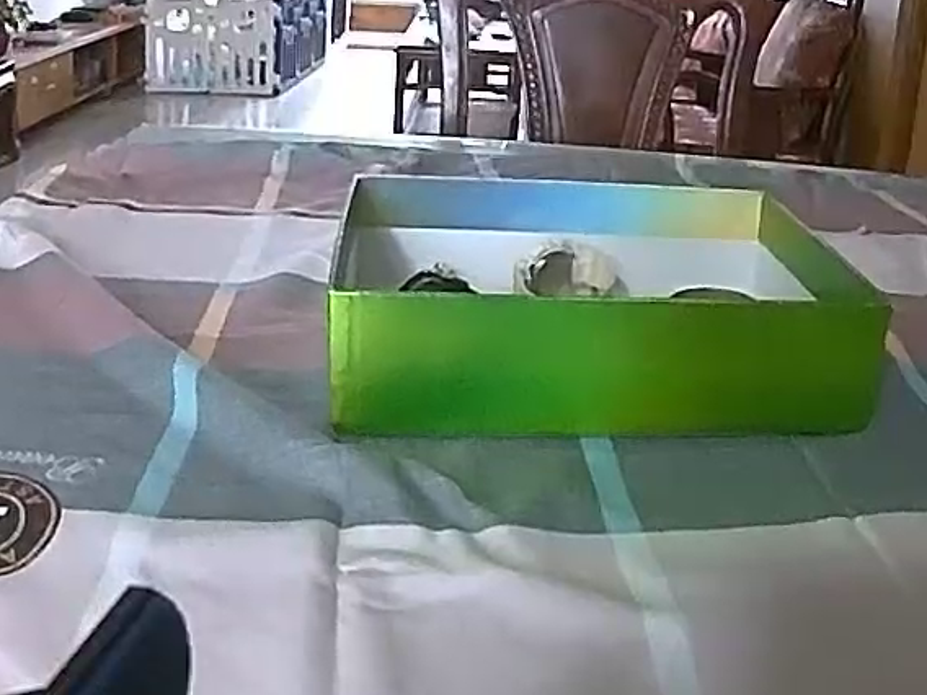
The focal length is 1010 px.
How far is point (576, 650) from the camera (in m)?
0.34
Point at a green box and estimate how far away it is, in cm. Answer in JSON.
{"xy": [609, 384], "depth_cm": 47.7}
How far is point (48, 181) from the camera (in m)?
0.79
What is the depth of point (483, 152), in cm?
100.3
